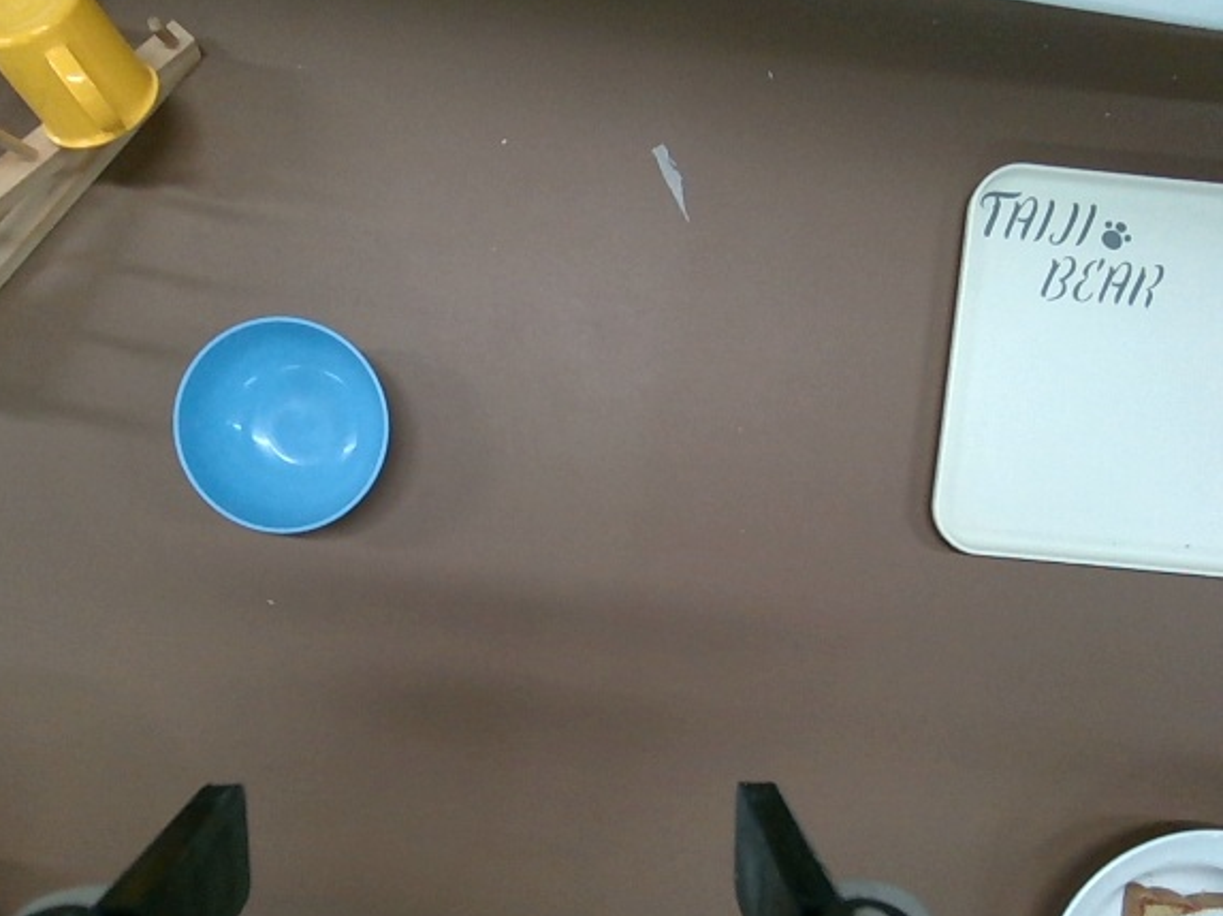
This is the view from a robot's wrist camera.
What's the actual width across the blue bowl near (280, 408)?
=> 0.134m
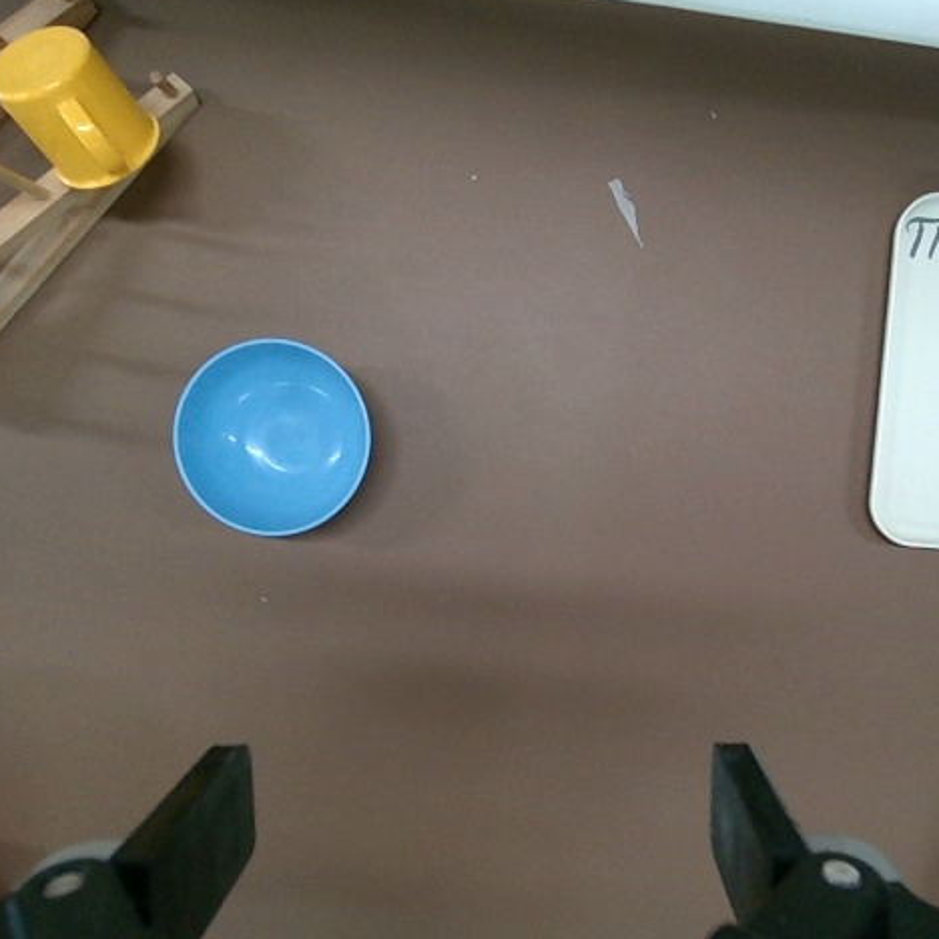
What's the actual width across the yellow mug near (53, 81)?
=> 0.065m
